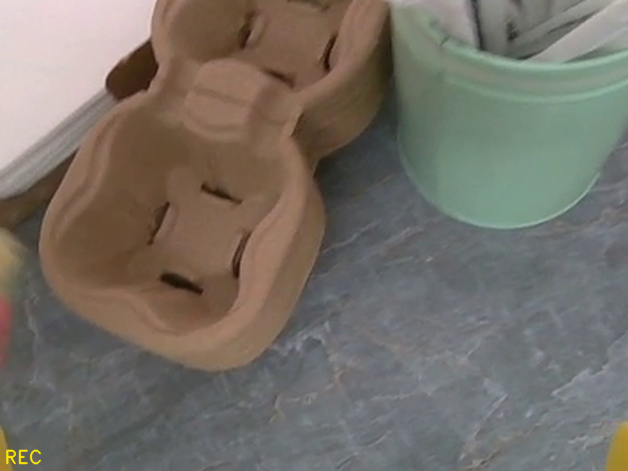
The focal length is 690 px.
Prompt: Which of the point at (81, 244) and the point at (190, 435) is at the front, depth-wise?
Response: the point at (81, 244)

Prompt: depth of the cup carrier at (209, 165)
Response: 309mm

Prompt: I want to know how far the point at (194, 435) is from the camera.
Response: 340mm

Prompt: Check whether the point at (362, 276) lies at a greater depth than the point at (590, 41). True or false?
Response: true

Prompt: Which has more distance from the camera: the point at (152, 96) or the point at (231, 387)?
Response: the point at (231, 387)

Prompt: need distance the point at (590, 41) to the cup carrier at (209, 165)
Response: 175mm

